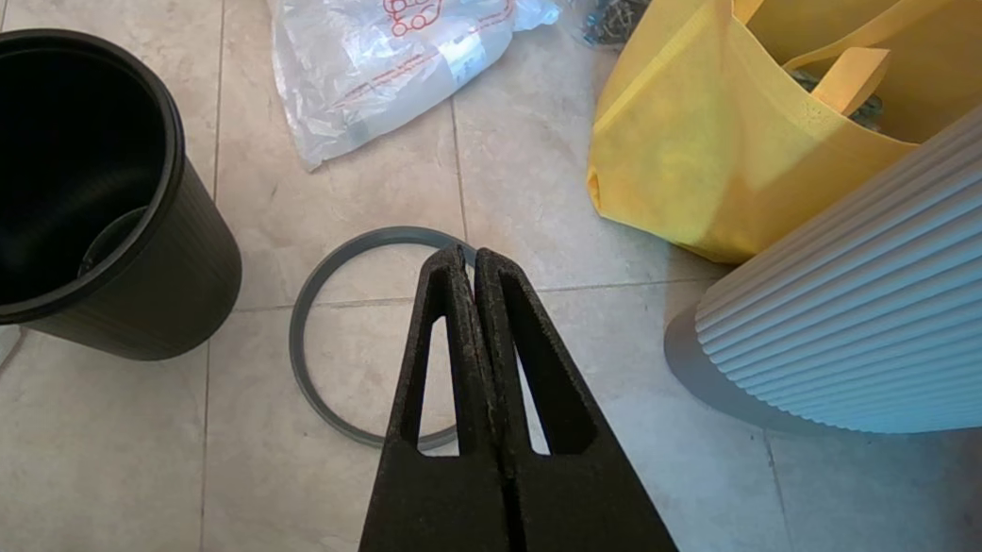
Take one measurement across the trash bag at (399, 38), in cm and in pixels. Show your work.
Physical size ≈ 36.2 cm
Opposite edges: (273, 60), (557, 11)
Size in the image = √((557 - 273)² + (60 - 11)²) = 288 px
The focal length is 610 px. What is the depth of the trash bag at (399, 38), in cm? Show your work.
Distance = focal length · physical size / size in the image = 610 · 36.2 / 288 = 76.7 cm
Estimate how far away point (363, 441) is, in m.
0.659
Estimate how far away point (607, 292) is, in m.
0.706
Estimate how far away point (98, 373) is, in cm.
68.1
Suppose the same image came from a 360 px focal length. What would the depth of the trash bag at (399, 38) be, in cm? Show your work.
Distance = focal length · physical size / size in the image = 360 · 36.2 / 288 = 45.3 cm
